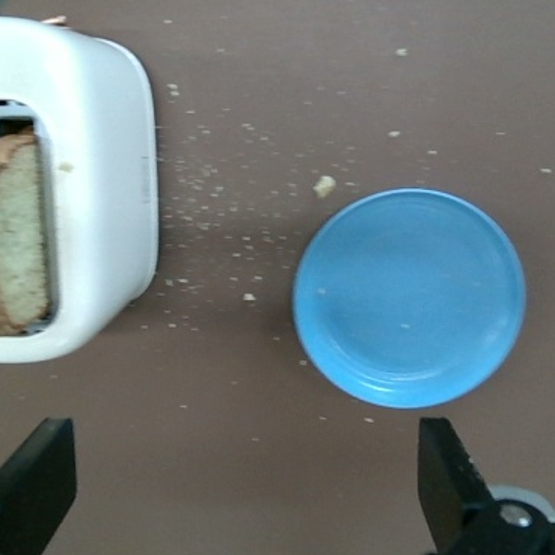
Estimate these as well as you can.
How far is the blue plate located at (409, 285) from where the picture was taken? 52.2 centimetres.
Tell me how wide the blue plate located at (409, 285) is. 19.8 centimetres.
